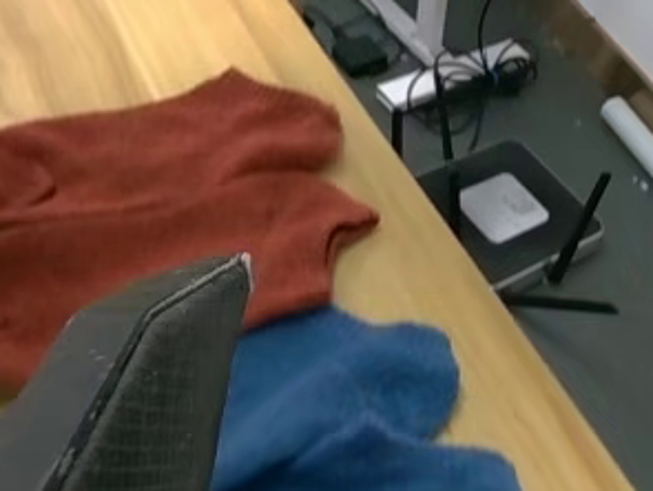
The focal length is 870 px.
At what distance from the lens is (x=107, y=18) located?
57.1 centimetres

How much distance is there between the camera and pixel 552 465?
367 mm

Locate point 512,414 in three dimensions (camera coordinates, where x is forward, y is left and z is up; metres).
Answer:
(0.384, -0.082, -0.075)

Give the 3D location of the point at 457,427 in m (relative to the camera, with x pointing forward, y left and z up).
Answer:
(0.378, -0.057, -0.079)

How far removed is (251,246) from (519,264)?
732 mm

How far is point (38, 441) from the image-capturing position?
0.070 meters

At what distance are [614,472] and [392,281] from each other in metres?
0.138

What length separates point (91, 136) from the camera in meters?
0.472

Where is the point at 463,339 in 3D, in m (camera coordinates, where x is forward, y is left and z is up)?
(0.411, -0.065, -0.044)

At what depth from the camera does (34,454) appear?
69 mm

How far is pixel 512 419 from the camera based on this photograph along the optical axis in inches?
15.03

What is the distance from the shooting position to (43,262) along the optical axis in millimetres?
406

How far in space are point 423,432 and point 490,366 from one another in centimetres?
5.1

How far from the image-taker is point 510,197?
1176 mm

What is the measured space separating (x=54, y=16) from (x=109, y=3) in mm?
35

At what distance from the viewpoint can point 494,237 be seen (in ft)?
3.702

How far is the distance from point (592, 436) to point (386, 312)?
11.1cm

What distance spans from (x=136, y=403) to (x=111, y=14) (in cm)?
53.6
